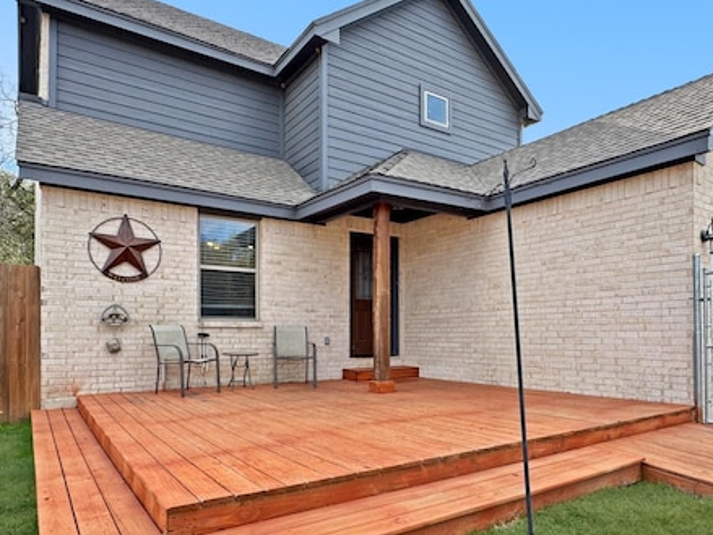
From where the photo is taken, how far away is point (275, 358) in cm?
651

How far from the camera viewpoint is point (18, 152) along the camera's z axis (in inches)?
221

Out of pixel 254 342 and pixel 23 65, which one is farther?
pixel 23 65

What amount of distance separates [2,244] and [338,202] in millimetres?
12100

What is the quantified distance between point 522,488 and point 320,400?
9.70 ft

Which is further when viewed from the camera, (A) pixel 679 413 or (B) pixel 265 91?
(B) pixel 265 91

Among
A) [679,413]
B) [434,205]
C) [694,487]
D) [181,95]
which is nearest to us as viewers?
[694,487]

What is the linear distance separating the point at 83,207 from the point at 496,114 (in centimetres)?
743

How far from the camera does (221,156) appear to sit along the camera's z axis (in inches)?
308

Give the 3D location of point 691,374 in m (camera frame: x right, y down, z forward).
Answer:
(3.33, 1.07, 4.68)

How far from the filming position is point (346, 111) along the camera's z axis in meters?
7.96

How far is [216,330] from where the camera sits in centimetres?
666

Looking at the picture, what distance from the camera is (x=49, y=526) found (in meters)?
2.20

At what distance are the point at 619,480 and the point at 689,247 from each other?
2807 millimetres

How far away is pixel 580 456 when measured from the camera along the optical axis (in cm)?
335

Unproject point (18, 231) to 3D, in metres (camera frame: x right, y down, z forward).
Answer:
(-9.59, -0.95, 14.68)

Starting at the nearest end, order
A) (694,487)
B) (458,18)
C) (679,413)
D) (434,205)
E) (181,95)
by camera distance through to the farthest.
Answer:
(694,487) → (679,413) → (434,205) → (181,95) → (458,18)

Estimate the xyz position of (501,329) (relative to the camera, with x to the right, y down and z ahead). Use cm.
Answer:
(200, 86, 668)

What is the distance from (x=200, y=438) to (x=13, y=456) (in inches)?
71.4

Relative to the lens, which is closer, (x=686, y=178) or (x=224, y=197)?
(x=686, y=178)

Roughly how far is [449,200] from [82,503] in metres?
5.27

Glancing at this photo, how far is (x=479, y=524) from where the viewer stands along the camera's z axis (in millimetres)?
2419

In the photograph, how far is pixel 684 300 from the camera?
15.7 feet
